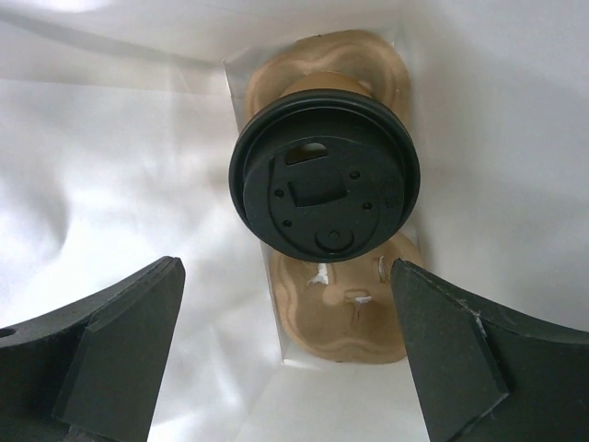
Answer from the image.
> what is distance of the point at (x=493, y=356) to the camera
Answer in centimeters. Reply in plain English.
The point at (x=493, y=356) lies at roughly 7.7 cm from the camera.
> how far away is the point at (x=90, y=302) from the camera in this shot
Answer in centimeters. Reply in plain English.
Relative to the camera, the point at (x=90, y=302) sits at a depth of 9.5 cm.
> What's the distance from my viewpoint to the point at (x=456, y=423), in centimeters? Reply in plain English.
The point at (x=456, y=423) has a depth from the camera of 9.3 cm.
